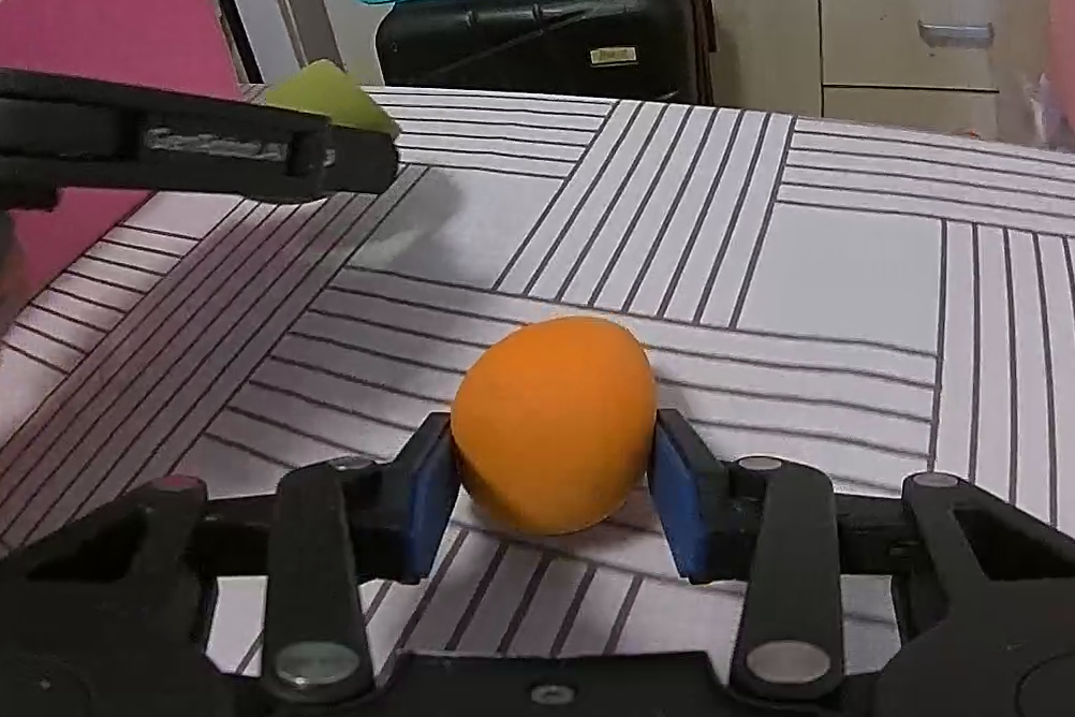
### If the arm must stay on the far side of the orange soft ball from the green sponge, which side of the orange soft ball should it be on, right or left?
right

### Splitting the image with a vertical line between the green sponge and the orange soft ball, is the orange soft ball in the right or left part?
right

